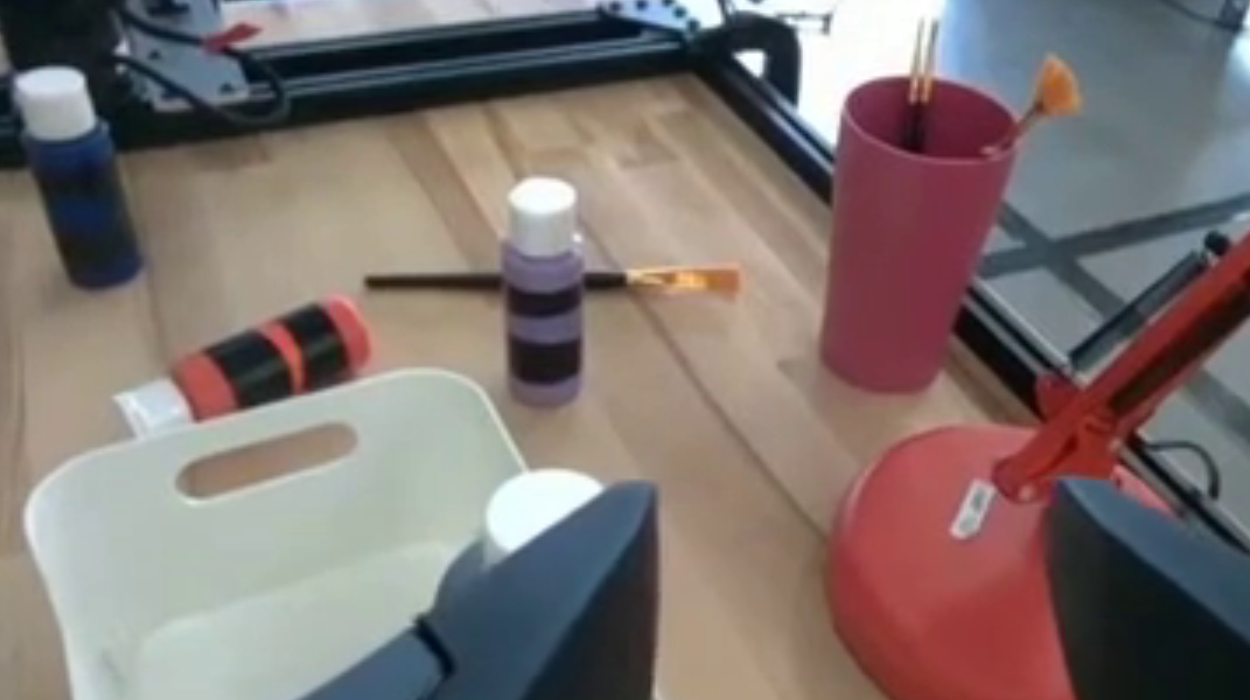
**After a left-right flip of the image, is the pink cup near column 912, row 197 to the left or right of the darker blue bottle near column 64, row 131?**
left

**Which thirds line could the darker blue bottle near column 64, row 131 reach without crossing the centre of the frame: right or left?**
left

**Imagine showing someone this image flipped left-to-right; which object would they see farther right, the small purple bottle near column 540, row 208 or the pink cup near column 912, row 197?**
the small purple bottle

